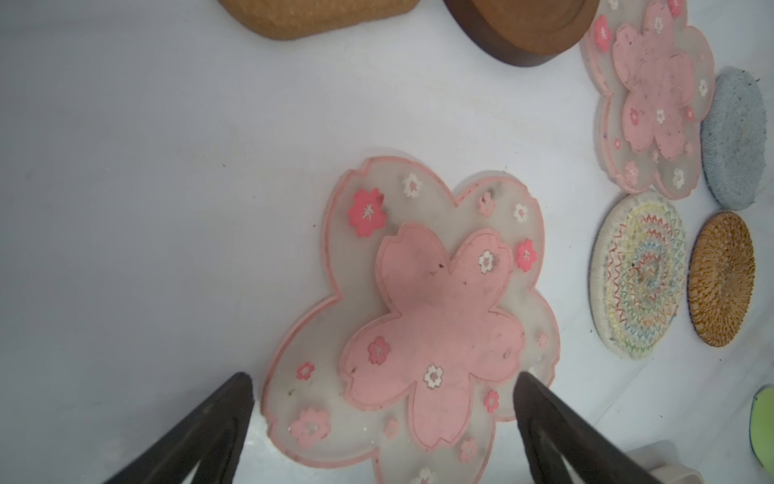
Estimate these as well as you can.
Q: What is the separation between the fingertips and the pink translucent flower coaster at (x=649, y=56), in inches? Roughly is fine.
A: 10 in.
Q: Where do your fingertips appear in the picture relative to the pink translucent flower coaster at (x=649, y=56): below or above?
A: Below.
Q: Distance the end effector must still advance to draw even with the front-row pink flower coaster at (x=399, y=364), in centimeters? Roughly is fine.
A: 2 cm.
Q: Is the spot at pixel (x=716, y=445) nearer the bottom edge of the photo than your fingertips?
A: Yes.
